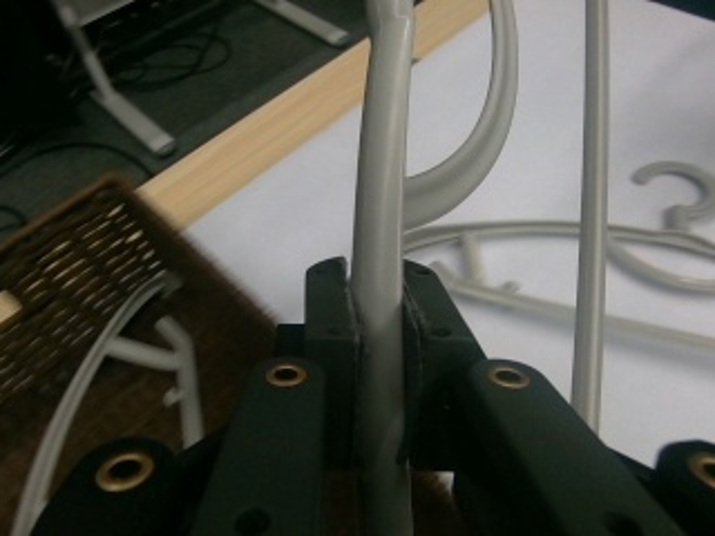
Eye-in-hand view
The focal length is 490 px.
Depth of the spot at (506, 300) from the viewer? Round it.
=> About 36 cm from the camera.
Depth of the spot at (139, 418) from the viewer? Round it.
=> About 31 cm from the camera.
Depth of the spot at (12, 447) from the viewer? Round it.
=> About 30 cm from the camera.
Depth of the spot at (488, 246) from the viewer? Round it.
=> About 39 cm from the camera.
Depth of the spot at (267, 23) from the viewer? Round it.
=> About 183 cm from the camera.
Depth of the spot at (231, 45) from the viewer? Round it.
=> About 177 cm from the camera.
